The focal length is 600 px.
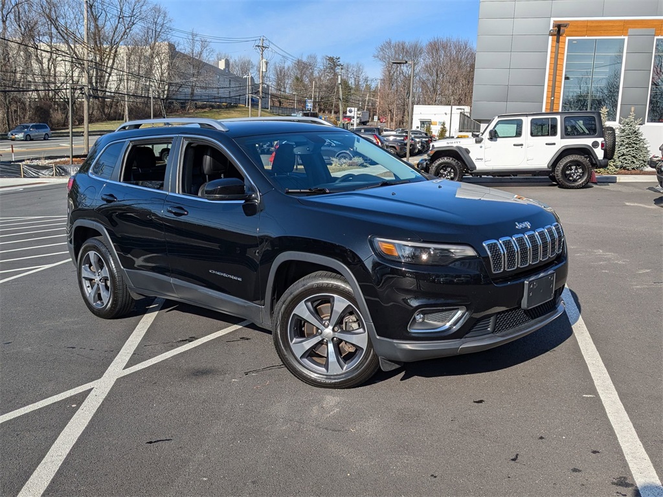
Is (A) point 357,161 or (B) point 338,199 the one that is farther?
(A) point 357,161

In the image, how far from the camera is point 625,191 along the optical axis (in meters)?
16.2

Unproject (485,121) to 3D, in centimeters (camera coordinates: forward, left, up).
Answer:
(2998, -778, 641)

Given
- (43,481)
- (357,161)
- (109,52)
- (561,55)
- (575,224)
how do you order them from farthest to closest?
(109,52), (561,55), (575,224), (357,161), (43,481)

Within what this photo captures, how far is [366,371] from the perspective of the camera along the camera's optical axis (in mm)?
3891

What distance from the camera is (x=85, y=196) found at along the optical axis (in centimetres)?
577

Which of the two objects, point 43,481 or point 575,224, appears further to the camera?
point 575,224

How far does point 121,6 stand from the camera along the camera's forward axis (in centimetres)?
7988

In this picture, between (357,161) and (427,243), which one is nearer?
(427,243)

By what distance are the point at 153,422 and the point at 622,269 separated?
5934 mm

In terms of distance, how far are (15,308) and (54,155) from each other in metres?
37.4

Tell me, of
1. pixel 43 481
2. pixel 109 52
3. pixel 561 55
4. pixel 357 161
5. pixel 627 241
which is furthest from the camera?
pixel 109 52

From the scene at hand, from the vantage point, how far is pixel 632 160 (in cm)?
2108

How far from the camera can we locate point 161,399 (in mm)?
4008

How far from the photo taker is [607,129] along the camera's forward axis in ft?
53.8

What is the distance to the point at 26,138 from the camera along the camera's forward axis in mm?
55156

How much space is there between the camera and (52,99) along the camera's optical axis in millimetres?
74188

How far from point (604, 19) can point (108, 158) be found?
26558mm

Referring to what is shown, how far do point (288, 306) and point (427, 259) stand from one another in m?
1.06

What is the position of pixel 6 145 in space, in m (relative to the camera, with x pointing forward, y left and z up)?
(51.34, 28.01, 8.91)

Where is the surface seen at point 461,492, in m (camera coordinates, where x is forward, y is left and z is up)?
(2.89, -0.63, -1.19)

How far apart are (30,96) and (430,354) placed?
78.6 m

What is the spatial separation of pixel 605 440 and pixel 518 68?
27.9 m
